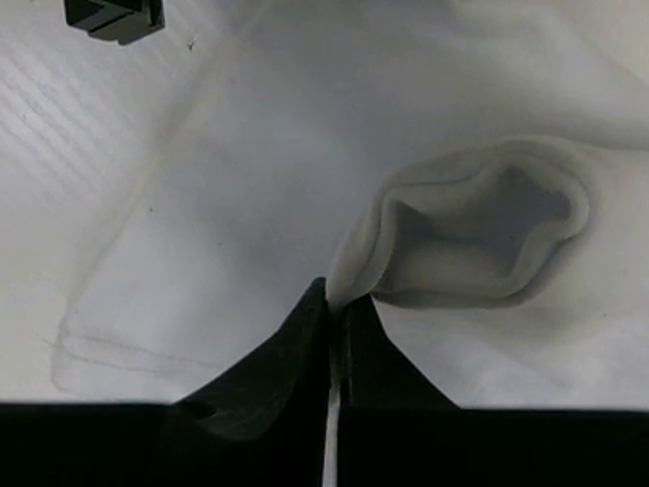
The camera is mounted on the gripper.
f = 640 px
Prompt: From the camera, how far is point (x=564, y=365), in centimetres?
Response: The depth is 20.2 cm.

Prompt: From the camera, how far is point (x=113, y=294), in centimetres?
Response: The depth is 21.0 cm.

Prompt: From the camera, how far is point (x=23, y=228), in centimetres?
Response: The depth is 20.0 cm.

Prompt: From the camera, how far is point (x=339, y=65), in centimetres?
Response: The depth is 18.0 cm.

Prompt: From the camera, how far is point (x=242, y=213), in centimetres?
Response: The depth is 20.0 cm.

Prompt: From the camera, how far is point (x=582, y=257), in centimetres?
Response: The depth is 18.5 cm.

